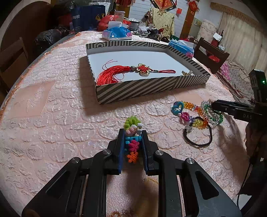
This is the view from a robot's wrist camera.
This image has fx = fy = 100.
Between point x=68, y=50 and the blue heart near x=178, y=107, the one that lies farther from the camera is point x=68, y=50.
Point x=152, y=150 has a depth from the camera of 8.2 cm.
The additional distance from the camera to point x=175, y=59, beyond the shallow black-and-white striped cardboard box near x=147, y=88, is 17.5 cm.
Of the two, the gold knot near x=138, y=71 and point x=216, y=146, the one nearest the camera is point x=216, y=146.
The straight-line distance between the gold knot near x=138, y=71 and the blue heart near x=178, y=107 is 12.2 cm.
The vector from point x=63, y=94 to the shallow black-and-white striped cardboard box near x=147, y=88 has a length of 14.8 cm.
